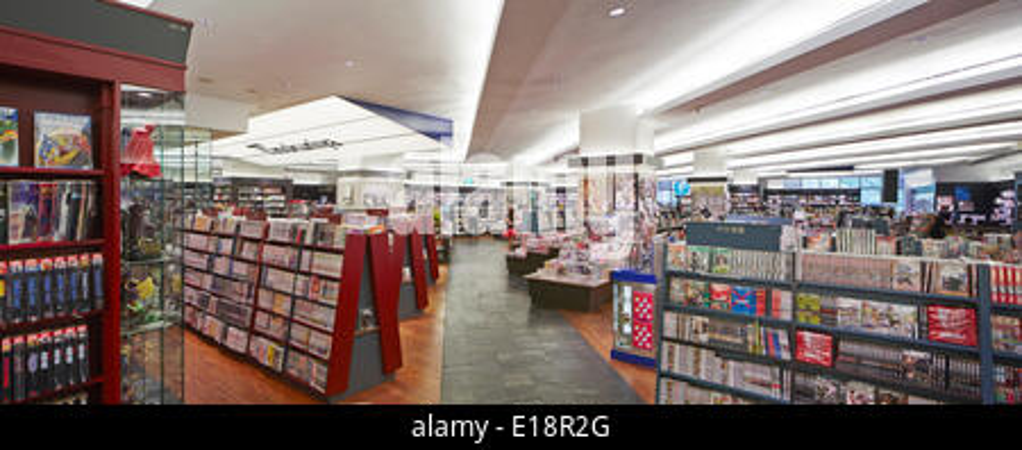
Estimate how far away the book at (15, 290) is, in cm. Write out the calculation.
Opposite edges: (15, 260), (14, 321)
True size ~ 28.6 cm
Size in pixels = sqrt((15 - 14)**2 + (321 - 260)**2) = 61 px
Focal length ~ 420 px
Distance = focal length * true size / size in pixels = 420 * 28.6 / 61 = 196.9 cm
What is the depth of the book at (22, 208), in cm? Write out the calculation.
Opposite edges: (22, 180), (22, 242)
True size ~ 29.6 cm
Size in pixels = 242 - 180 = 62 px
Distance = focal length * true size / size in pixels = 420 * 29.6 / 62 = 200.5 cm
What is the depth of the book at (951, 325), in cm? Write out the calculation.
Opposite edges: (926, 325), (976, 325)
True size ~ 30.3 cm
Size in pixels = 976 - 926 = 50 px
Distance = focal length * true size / size in pixels = 420 * 30.3 / 50 = 254.5 cm
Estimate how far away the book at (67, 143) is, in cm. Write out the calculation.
Opposite edges: (34, 140), (93, 140)
True size ~ 29.5 cm
Size in pixels = 93 - 34 = 59 px
Distance = focal length * true size / size in pixels = 420 * 29.5 / 59 = 210.0 cm
